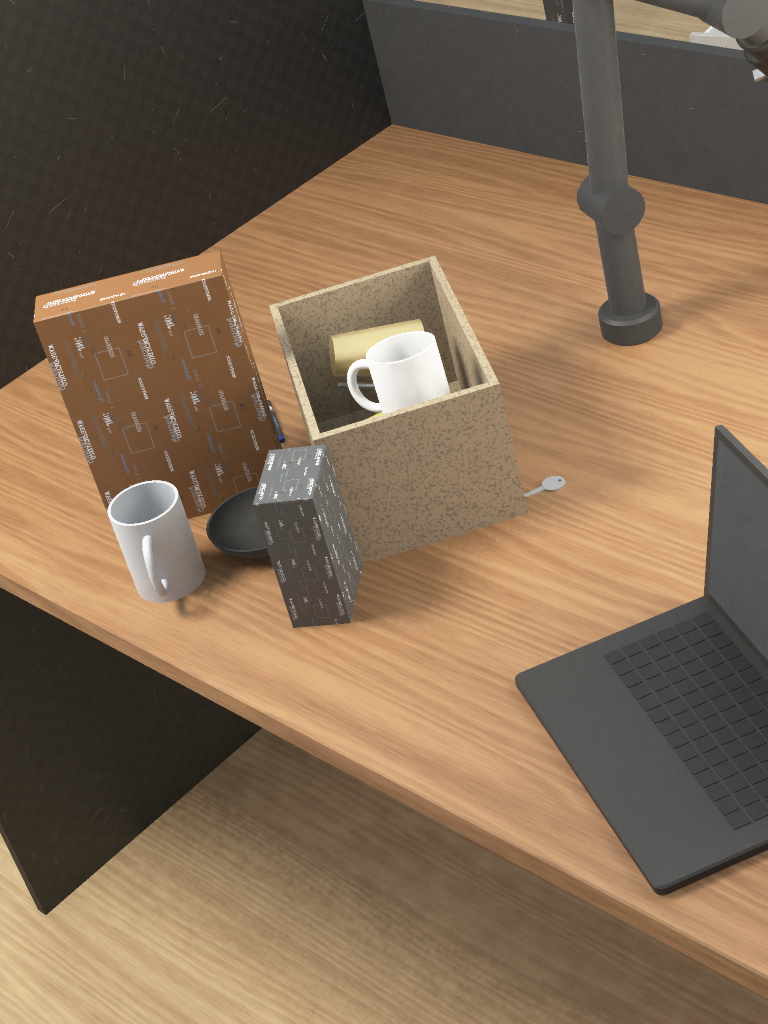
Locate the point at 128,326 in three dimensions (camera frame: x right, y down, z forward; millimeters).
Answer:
(-273, -198, 2027)

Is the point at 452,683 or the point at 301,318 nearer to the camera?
the point at 452,683

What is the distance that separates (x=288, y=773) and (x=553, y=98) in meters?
1.114

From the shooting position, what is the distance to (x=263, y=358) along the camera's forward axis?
242.7 centimetres

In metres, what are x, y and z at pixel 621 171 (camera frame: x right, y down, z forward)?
(0.268, -0.385, 2.145)

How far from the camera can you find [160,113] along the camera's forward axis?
2574 mm

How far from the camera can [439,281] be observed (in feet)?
7.020

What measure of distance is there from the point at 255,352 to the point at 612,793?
0.965 metres

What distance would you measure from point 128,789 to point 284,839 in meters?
0.253

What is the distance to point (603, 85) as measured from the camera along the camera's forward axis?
6.825 feet

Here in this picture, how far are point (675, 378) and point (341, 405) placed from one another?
0.396 meters

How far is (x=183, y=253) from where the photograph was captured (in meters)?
2.674

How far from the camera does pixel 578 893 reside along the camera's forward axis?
1.639 metres

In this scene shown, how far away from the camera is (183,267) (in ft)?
6.675

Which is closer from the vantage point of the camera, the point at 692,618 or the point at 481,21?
the point at 692,618

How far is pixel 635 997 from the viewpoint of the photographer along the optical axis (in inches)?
98.23
